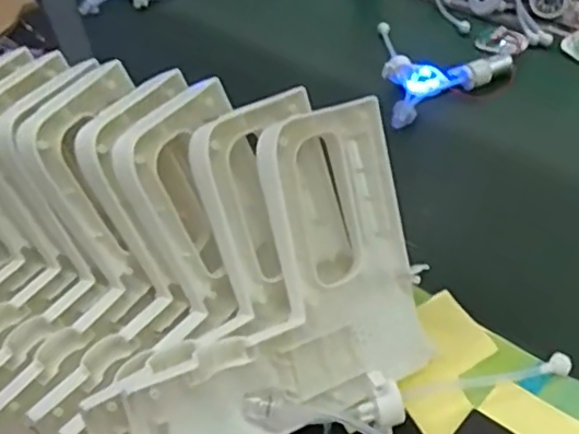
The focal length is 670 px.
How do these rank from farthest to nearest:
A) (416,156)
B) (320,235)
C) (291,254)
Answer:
1. (416,156)
2. (320,235)
3. (291,254)

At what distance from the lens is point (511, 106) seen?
2.286 ft

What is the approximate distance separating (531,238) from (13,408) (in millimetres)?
512

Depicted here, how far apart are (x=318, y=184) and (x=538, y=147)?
33.1 cm

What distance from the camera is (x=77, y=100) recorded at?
44.0 cm

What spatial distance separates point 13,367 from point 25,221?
105mm

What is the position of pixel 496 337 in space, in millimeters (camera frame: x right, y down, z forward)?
(144, 84, 451)

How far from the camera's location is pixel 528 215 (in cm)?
69.0

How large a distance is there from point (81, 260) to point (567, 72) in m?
0.536

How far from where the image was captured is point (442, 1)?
2.790ft

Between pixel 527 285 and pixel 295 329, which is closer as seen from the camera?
pixel 295 329

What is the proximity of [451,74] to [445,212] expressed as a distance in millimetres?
156

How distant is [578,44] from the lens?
0.724 metres

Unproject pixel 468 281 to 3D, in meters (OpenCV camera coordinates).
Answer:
(0.190, 0.068, 0.690)

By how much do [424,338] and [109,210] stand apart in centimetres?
22.7

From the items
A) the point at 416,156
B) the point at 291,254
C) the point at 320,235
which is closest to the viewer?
the point at 291,254

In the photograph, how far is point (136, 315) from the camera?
464 mm

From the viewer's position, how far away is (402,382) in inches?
16.80

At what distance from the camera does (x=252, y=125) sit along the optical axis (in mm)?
424

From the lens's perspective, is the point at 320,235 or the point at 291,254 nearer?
the point at 291,254

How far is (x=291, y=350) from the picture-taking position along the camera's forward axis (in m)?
0.403

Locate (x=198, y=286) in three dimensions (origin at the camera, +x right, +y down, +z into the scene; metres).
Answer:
(-0.058, 0.046, 0.446)
